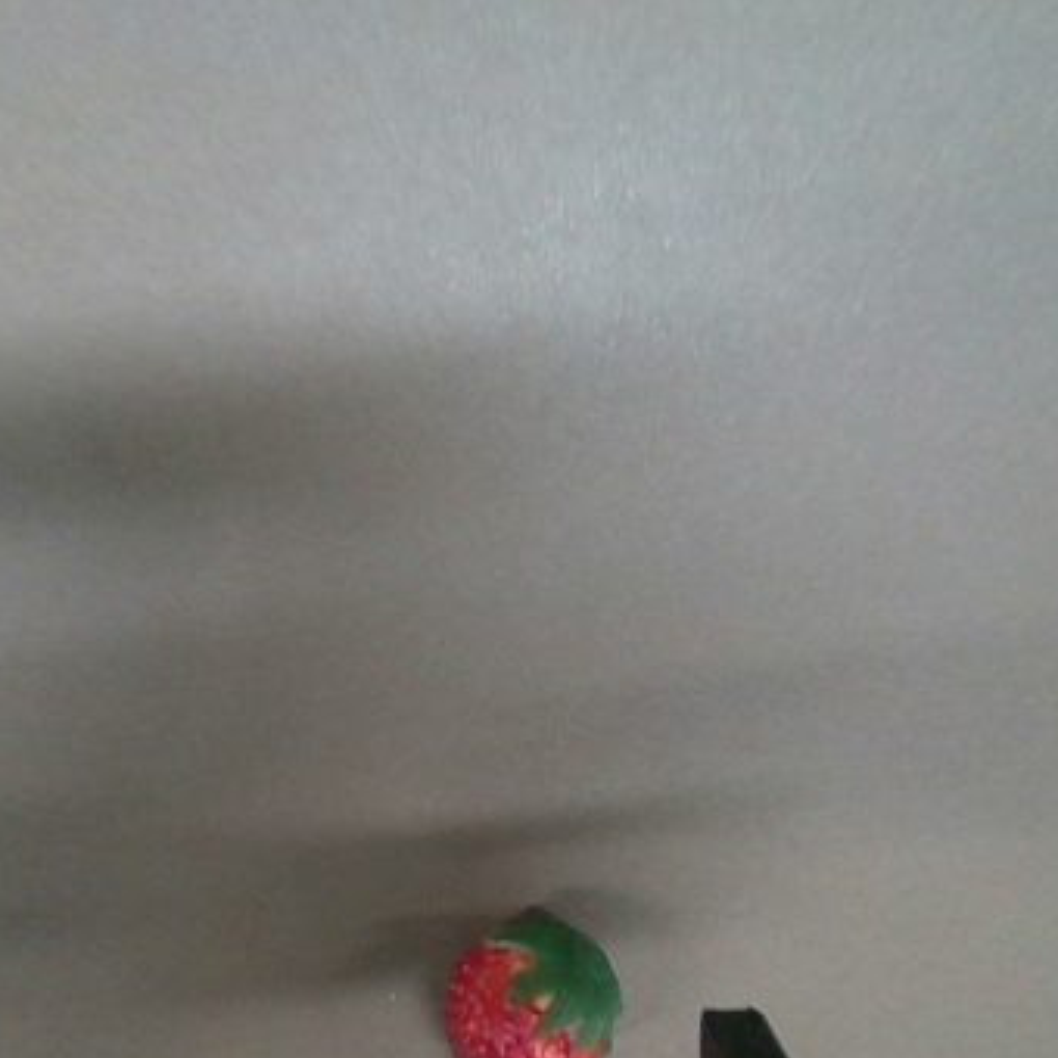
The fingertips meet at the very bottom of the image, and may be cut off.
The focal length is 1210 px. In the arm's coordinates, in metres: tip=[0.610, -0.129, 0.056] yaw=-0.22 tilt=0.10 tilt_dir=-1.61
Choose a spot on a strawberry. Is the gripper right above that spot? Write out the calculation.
Strawberry: pixel (533, 994)
Spot straight below the gripper: (360, 847)
Error right in the picture ~ 0.030 m
Error up in the picture ~ -0.018 m
Picture right, in the arm's axes = (cos(yaw), sin(yaw)) = (cos(-0.22), sin(-0.22)) = (0.976, -0.218)
Picture up, in the arm's axes = (-sin(yaw), cos(yaw)) = (0.218, 0.976)
Move = error right * picture right + error up * picture up = 0.030 * (0.976, -0.218) + (-0.018) * (0.218, 0.976) = (0.025, -0.024) m
Goal = tip + move = (0.610, -0.129) + (0.025, -0.024) = (0.635, -0.153) m
Distance to move = sqrt(0.025**2 + (-0.024)**2) = 0.035 m
Lined up (within 0.02 m)? 0.035 >= 0.02, so no
